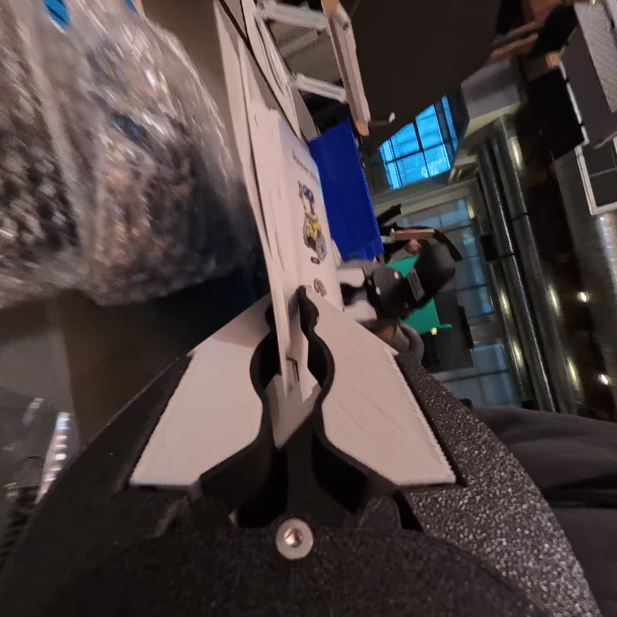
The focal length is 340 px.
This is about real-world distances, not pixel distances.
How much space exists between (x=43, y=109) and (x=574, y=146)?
1199 mm

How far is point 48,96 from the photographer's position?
0.348 ft

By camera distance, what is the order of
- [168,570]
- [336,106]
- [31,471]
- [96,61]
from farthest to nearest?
[336,106]
[96,61]
[31,471]
[168,570]

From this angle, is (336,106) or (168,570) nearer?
(168,570)

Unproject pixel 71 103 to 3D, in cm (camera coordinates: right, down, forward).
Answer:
(-8.0, -6.9, 11.5)

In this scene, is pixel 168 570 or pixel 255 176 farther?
pixel 255 176

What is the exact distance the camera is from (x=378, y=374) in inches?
3.49

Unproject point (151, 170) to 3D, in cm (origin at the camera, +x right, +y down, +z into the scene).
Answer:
(-6.3, -5.5, 13.6)

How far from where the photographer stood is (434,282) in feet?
1.275

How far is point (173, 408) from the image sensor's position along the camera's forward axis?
76 mm

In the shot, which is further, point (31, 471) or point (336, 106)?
point (336, 106)

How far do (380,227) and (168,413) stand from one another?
3.622 meters

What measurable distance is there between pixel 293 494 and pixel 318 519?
43 mm

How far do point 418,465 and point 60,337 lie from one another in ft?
0.419

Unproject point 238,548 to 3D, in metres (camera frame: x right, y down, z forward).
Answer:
(-0.011, 0.036, 0.048)

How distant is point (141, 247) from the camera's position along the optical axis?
131 millimetres

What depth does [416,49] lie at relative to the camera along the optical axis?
0.597 m

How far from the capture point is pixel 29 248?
9.4cm

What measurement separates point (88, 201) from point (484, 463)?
139 millimetres

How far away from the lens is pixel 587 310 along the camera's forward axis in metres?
4.884

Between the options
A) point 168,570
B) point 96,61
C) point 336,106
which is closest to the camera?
point 168,570

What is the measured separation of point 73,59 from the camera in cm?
11.6

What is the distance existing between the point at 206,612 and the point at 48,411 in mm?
101
